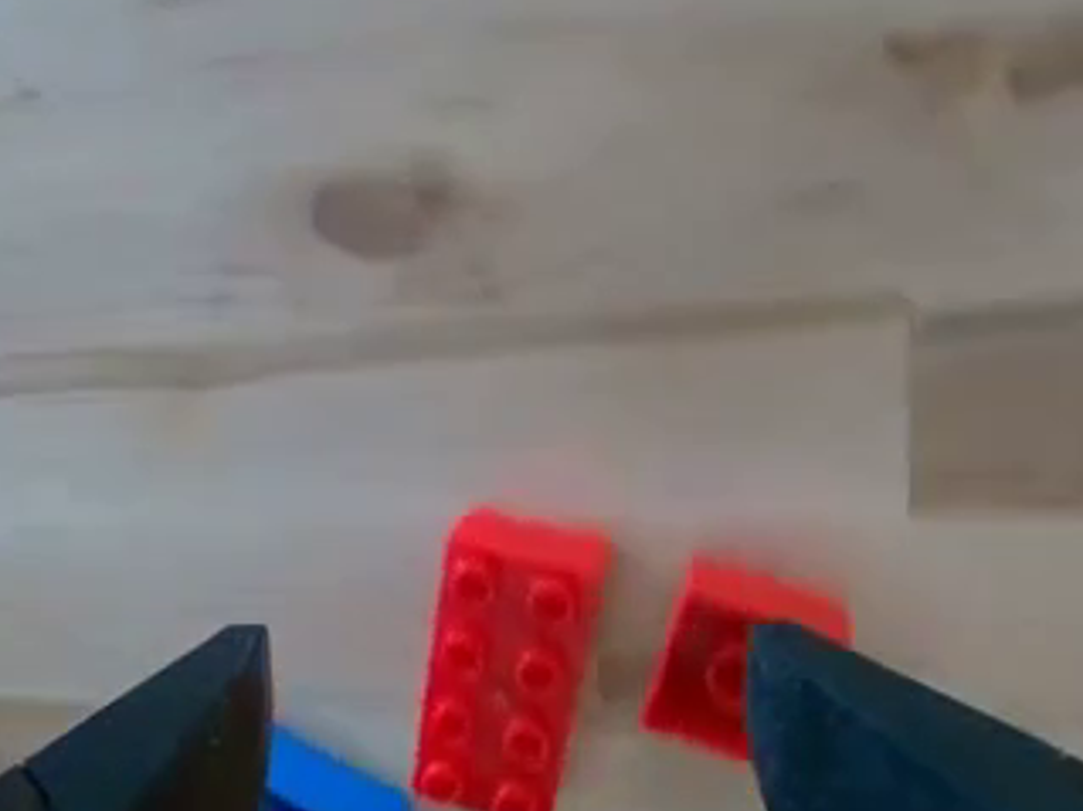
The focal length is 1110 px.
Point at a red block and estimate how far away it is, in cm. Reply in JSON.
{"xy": [524, 564], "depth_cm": 22.2}
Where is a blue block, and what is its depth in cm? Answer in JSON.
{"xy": [331, 809], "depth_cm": 25.7}
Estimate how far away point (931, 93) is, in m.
0.192
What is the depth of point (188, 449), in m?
0.261
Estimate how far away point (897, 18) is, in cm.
19.0
